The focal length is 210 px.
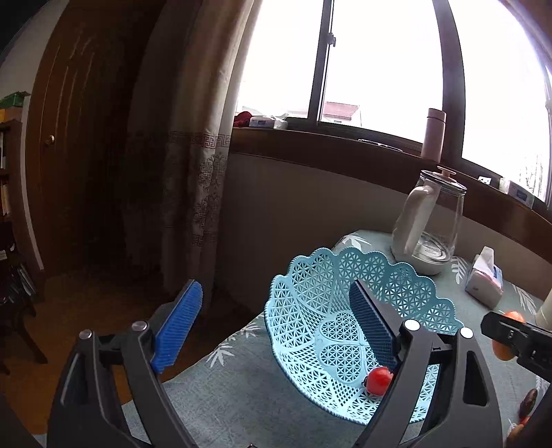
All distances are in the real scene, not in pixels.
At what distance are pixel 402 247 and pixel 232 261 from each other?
2.666 ft

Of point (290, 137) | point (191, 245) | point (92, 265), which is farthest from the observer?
point (92, 265)

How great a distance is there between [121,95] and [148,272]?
49.10 inches

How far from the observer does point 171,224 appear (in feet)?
3.06

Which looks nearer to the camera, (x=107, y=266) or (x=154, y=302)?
(x=154, y=302)

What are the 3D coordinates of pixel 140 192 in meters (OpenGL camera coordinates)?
(-0.803, 0.204, -1.089)

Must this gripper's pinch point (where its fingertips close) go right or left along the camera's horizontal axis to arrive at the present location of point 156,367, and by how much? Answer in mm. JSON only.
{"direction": "left", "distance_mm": 41}

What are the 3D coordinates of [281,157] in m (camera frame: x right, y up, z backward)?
(0.027, 0.245, -0.731)

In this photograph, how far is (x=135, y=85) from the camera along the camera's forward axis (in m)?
0.88

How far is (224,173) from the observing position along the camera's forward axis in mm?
813

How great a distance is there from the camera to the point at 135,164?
1.05 metres

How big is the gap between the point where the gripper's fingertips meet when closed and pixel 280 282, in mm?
68

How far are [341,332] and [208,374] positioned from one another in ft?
0.46

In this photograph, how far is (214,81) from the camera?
2.121ft

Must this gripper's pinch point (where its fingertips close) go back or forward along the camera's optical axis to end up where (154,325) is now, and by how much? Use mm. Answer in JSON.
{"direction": "back", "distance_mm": 61}

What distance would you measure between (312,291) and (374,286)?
0.09 metres

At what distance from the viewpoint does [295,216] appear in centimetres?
75.0

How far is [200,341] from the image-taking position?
88.5 centimetres

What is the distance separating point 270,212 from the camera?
80.9 centimetres

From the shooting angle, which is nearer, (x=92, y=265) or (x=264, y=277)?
(x=264, y=277)

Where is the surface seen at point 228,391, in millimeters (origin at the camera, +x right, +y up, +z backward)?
(-36, -132, -129)

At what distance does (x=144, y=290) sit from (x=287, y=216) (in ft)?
3.41

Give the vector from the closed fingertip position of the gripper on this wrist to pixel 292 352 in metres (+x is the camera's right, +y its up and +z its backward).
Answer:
(0.015, -0.073, -0.027)

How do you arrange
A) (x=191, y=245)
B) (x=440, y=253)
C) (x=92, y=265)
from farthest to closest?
(x=92, y=265), (x=191, y=245), (x=440, y=253)

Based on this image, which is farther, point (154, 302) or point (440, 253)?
point (154, 302)

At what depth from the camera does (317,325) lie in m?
0.21

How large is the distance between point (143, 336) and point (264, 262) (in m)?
0.83
